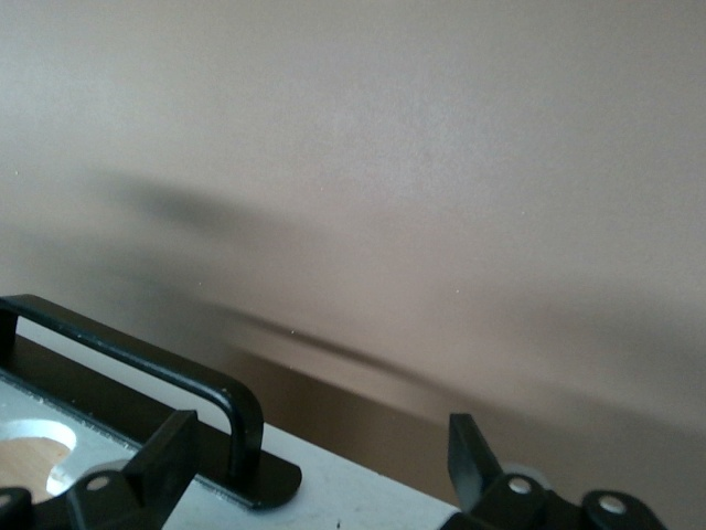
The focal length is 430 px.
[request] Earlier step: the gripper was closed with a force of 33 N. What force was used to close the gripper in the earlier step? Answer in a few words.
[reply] 33 N
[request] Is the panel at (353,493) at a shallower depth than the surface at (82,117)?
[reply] Yes
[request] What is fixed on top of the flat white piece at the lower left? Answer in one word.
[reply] Handle
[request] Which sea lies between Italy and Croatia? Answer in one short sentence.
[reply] The Adriatic Sea lies between Italy and Croatia.
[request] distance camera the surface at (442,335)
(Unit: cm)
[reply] 28.0
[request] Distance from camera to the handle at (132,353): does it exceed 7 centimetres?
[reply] Yes
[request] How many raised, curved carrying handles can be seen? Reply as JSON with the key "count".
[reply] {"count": 1}
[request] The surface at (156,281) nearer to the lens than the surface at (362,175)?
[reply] No
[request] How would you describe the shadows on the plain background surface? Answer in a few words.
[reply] Soft and blurry
